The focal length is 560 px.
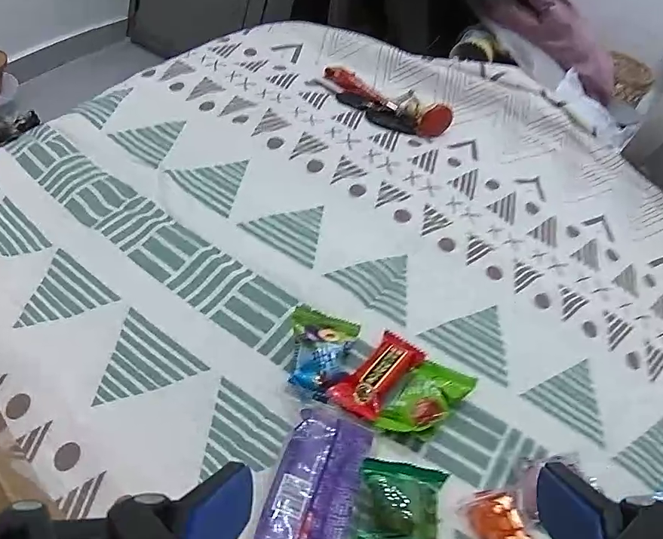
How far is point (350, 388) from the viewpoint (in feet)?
1.11

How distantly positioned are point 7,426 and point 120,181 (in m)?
0.23

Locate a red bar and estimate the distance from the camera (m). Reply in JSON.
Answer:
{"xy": [378, 374], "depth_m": 0.342}

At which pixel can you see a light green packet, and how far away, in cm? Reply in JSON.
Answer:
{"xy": [423, 400], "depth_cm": 32.8}

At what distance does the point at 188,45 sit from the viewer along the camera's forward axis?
5.008 ft

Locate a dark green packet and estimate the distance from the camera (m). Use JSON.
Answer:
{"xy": [400, 517], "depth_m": 0.265}

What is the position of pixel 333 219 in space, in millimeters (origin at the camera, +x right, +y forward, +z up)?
(1, 465, 42)

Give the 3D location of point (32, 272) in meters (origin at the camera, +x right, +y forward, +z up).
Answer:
(-0.216, 0.365, 0.003)

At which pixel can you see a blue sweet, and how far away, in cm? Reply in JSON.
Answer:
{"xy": [317, 366], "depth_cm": 33.8}

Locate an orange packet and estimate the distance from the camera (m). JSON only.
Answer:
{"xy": [506, 536], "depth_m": 0.272}

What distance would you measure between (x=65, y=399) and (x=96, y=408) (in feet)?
0.07

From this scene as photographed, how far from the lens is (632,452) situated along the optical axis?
352 millimetres

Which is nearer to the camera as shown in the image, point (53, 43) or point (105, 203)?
point (105, 203)

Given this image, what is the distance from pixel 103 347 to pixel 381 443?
7.29 inches

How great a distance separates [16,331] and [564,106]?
640 mm

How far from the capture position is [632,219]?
574 mm

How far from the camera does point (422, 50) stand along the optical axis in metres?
0.70

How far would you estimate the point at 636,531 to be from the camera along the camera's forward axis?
76mm

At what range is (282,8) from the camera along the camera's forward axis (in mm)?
1308

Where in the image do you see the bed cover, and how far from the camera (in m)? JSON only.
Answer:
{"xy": [223, 226], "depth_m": 0.436}

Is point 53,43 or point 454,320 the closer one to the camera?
point 454,320

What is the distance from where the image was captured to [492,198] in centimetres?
53.7

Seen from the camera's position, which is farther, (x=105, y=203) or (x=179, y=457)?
(x=105, y=203)
